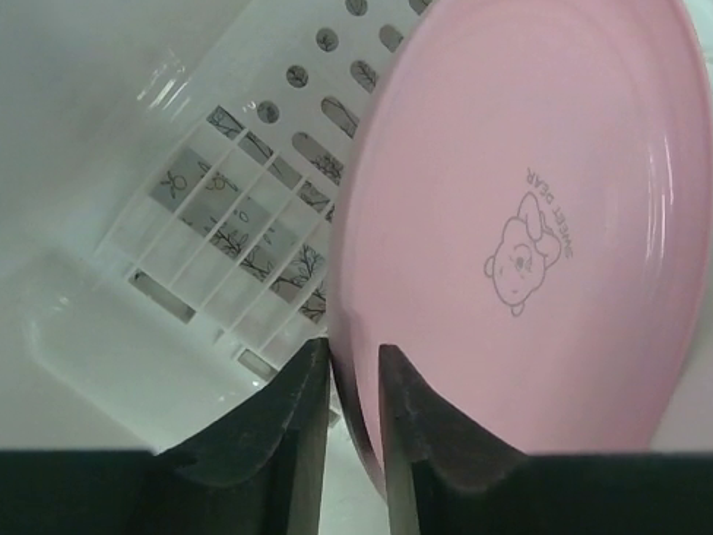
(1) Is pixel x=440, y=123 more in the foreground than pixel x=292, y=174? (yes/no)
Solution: yes
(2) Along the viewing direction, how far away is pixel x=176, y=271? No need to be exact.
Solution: about 227 millimetres
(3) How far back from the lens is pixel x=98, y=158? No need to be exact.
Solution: about 217 millimetres
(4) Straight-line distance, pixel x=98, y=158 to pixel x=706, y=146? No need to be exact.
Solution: about 231 millimetres
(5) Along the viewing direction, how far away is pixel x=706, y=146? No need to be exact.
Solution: about 218 millimetres
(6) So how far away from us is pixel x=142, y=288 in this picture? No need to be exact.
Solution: about 226 millimetres
